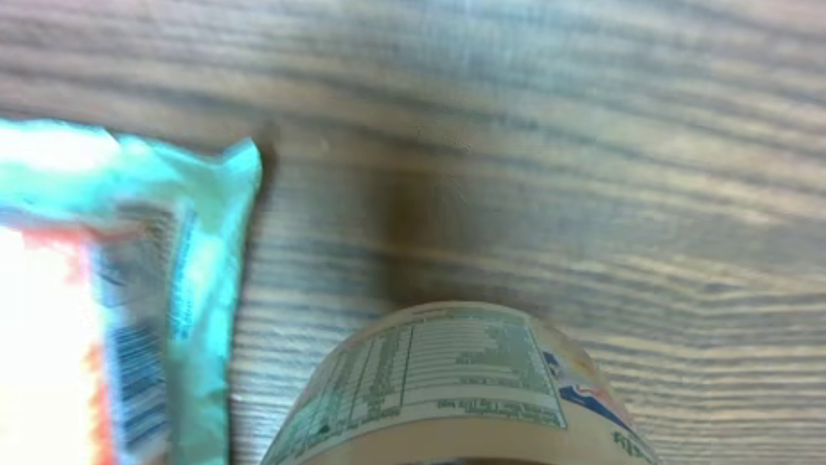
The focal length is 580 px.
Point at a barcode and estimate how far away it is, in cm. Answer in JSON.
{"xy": [135, 343], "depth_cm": 11.0}
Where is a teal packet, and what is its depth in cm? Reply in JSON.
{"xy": [56, 171], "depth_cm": 12.6}
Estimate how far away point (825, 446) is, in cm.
18.1
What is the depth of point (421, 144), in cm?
14.2
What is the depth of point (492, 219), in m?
0.149
